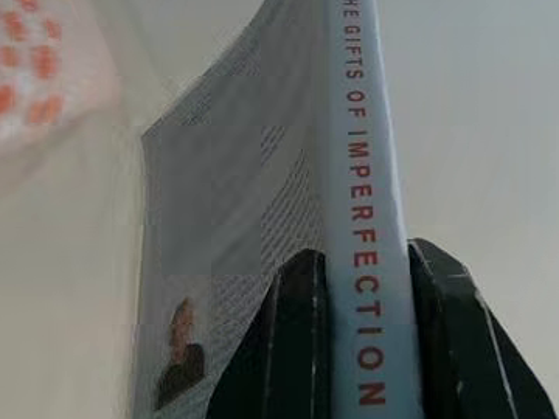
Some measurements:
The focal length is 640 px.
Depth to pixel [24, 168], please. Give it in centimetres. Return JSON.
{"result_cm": 66.8}
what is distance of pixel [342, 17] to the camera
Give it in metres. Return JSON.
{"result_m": 0.138}
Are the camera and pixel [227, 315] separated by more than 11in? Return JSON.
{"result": false}
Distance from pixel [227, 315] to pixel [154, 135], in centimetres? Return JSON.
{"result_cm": 11.3}
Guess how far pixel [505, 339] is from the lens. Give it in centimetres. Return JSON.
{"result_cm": 7.7}
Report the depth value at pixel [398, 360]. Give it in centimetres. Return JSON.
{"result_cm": 8.1}
